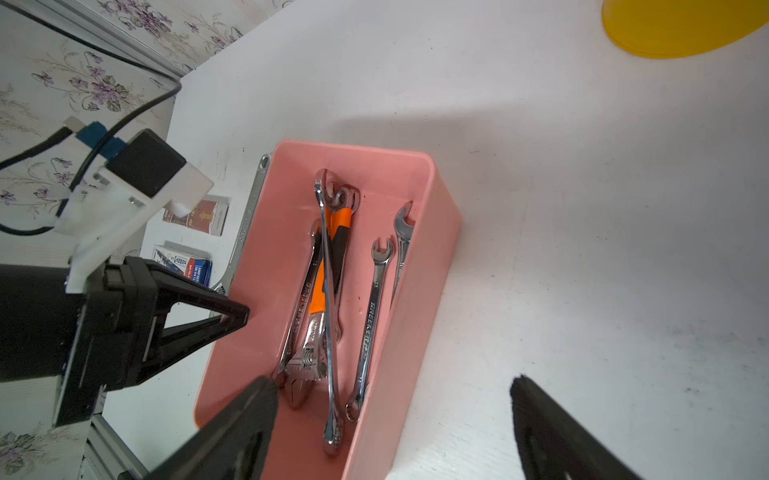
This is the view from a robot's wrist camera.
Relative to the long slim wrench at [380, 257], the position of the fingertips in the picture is lower.
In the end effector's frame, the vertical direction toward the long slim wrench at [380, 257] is down.
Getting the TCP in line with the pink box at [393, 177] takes 0.6 centimetres to the right and 3.3 centimetres up.
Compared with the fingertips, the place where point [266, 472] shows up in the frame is lower.
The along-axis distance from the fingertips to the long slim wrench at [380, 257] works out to 15.4 centimetres.
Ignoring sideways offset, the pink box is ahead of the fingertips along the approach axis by 15.2 centimetres.
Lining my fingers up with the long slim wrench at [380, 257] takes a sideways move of 0.5 centimetres to the left.
